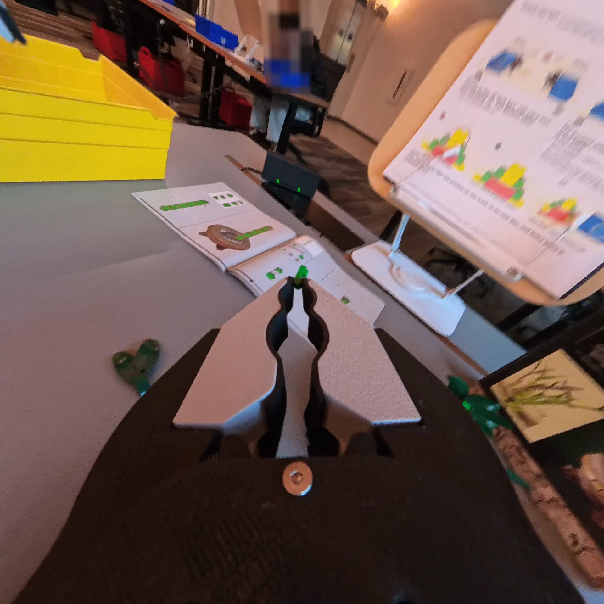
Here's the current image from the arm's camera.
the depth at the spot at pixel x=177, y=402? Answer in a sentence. The camera is 6.9 centimetres from the spot at pixel x=177, y=402.
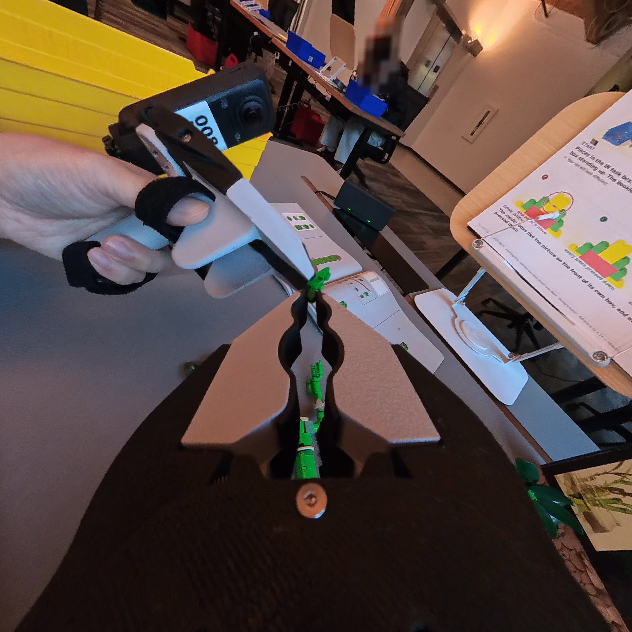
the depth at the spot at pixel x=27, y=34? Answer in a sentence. The camera is 32.6 centimetres from the spot at pixel x=27, y=34.
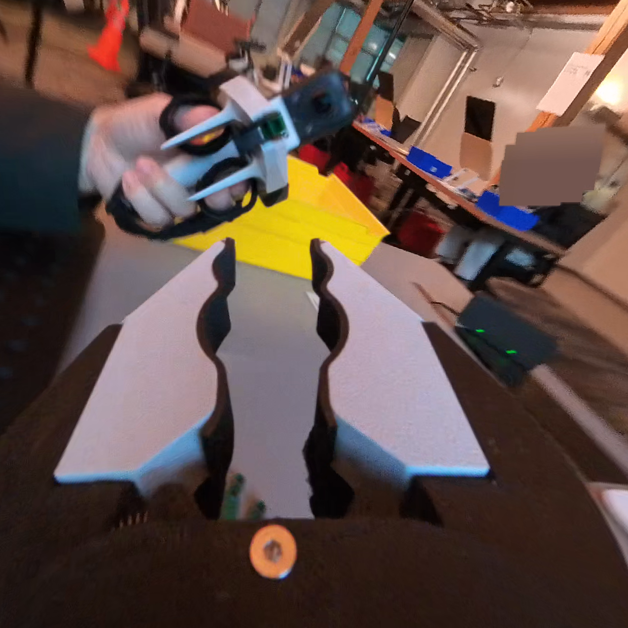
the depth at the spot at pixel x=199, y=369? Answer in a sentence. The camera is 8.1 centimetres from the spot at pixel x=199, y=369.
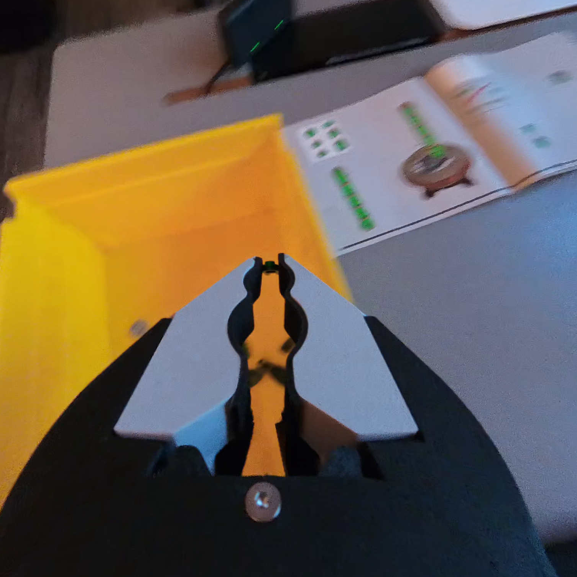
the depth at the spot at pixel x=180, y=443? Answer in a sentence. The camera is 6.2 centimetres from the spot at pixel x=180, y=443.
